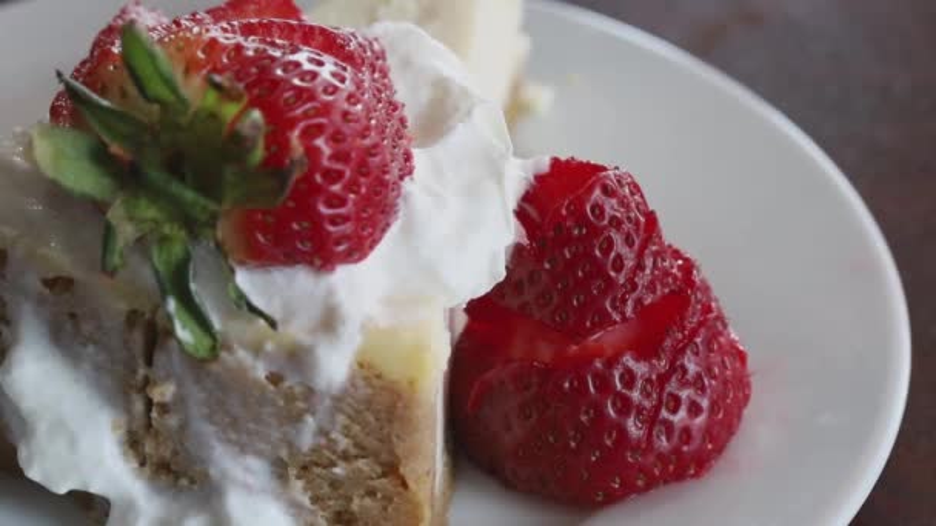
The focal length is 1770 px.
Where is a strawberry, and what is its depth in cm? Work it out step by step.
Location: (596, 351)
Edges: (587, 163), (605, 502)
Size in the image = √((605 - 587)² + (502 - 163)²) = 339 px
Real size ≈ 3.9 cm
Distance = focal length · real size / size in the image = 1770 · 3.9 / 339 = 20.4 cm
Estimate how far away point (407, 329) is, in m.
0.184
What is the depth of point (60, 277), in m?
0.189
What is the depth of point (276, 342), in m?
0.181
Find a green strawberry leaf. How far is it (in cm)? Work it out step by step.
Location: (182, 296)
Edges: (163, 234), (203, 359)
Size in the image = √((203 - 163)² + (359 - 234)²) = 131 px
Real size ≈ 1.3 cm
Distance = focal length · real size / size in the image = 1770 · 1.3 / 131 = 17.6 cm
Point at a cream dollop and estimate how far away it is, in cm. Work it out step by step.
Location: (425, 226)
Edges: (314, 380), (481, 97)
Size in the image = √((481 - 314)² + (380 - 97)²) = 329 px
Real size ≈ 3.5 cm
Distance = focal length · real size / size in the image = 1770 · 3.5 / 329 = 18.8 cm
